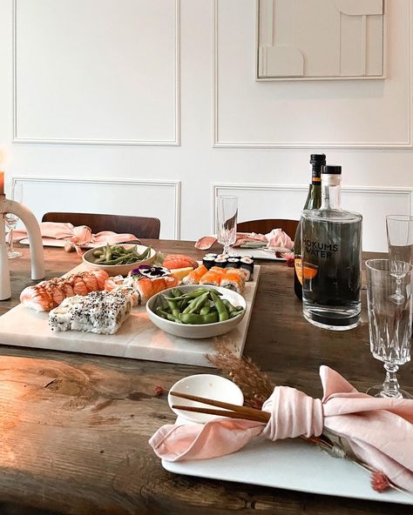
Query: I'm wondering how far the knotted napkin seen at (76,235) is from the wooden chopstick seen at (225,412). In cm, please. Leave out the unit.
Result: 99.2
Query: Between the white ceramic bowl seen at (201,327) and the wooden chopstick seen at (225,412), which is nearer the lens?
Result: wooden chopstick
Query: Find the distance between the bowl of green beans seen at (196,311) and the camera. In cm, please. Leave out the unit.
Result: 106.9
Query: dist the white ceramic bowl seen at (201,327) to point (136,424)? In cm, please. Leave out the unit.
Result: 20.3
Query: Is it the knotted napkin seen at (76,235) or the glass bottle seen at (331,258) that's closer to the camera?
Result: glass bottle
